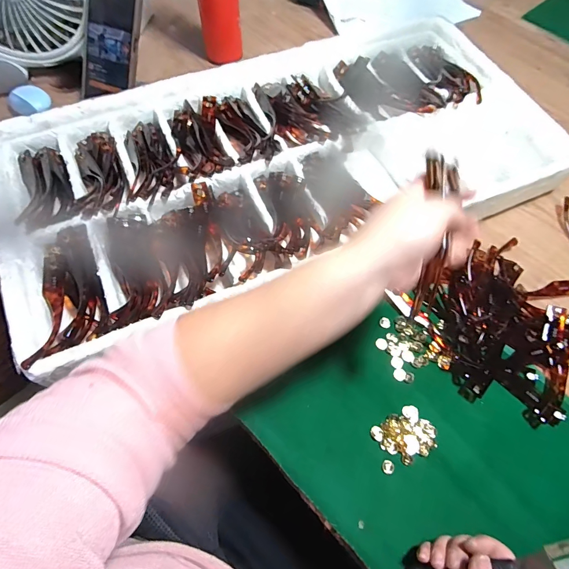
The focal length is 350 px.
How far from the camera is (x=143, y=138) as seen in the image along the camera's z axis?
1.651 feet

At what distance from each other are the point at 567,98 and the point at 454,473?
0.703 metres

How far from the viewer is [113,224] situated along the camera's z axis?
420 mm

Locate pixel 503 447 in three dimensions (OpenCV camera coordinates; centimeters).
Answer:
(23.5, 17.6, 35.3)

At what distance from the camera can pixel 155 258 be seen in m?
0.399

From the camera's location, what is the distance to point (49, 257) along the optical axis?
15.57 inches

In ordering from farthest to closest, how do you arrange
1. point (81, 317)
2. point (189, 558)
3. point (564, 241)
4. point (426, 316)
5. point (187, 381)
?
point (564, 241)
point (426, 316)
point (81, 317)
point (189, 558)
point (187, 381)

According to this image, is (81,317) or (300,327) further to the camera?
(81,317)

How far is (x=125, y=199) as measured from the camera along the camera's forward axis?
42.9 cm

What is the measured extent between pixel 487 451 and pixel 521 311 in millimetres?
173

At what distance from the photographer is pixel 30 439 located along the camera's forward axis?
18.0cm

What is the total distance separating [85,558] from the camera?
155 mm

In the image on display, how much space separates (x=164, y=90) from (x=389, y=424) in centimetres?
52.9

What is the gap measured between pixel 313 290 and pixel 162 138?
38.8cm

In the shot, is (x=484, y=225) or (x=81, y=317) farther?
(x=484, y=225)

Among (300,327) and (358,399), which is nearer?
(300,327)

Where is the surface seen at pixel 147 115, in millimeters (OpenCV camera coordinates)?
(-194, -236, 517)

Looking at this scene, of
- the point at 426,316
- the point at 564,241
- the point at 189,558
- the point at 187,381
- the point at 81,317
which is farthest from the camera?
the point at 564,241

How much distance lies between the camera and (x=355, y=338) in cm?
40.6

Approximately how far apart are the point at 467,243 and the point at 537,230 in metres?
0.126

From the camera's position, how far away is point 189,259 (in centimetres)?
39.5

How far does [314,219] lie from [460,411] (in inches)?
11.02

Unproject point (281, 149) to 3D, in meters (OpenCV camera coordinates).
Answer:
(-0.004, -0.178, 0.482)
